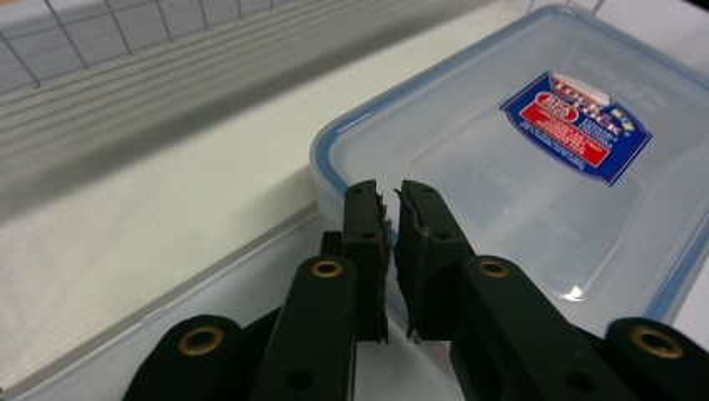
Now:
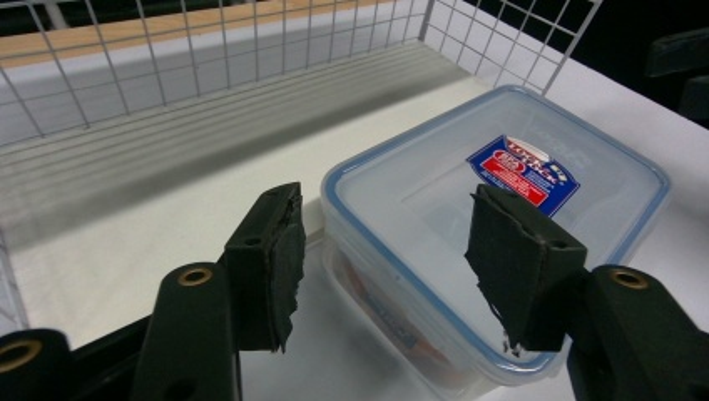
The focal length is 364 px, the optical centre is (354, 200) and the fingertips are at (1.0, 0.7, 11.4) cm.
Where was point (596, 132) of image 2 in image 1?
[669, 63]
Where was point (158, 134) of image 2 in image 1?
[122, 91]
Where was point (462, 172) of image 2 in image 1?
[490, 123]
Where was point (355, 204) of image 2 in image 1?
[352, 171]
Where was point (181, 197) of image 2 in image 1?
[151, 168]
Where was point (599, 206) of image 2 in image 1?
[678, 162]
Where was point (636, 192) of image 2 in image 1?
out of view
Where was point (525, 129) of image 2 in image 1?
[576, 62]
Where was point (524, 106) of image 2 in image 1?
[573, 32]
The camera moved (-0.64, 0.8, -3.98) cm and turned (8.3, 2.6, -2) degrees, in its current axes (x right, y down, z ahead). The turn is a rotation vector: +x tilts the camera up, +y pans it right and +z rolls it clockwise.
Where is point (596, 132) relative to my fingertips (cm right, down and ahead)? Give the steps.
Match in image 1: (669, 63)
Lens distortion: small
With the camera's turn undone = (669, 63) rotated by (-8.3, -2.6, 2) degrees = (633, 134)
Shift in x = 633 - 596 = 37 px
Pixels from centre = 633 - 354 = 279 px
Depth = (focal length × move right - pixels from centre × move ahead) / shift = (364 × (-0.64) - 279 × (-3.98)) / 37 = (-232.96 - (-1110.42)) / 37 = 877.46 / 37 = 23.7 cm
Right of the camera ≈ 15.9 cm
Down from the camera ≈ -4.5 cm
From the fingertips = (right, down, depth) - fingertips = (15.9, -4.5, 23.7) - (1.0, 0.7, 11.4) = (14.9, -5.2, 12.3) cm
If I closed now, would that point be between the fingertips? no
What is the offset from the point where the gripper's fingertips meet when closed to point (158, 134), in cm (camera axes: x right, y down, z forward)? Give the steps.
Match in image 1: (122, 91)
Lens distortion: small
With the camera's turn undone = (122, 91) rotated by (-8.3, -2.6, 2) degrees = (110, 136)
Shift in x = 110 - 158 = -48 px
Pixels from centre = 110 - 354 = -244 px
Depth = (focal length × move right - pixels from centre × move ahead) / shift = (364 × (-0.64) - (-244) × (-3.98)) / (-48) = (-232.96 - 971.12) / (-48) = -1204.08 / (-48) = 25.1 cm
Right of the camera ≈ -13.7 cm
Down from the camera ≈ -4.6 cm
From the fingertips = (right, down, depth) - fingertips = (-13.7, -4.6, 25.1) - (1.0, 0.7, 11.4) = (-14.7, -5.3, 13.7) cm
If I closed now, would that point be between the fingertips? no
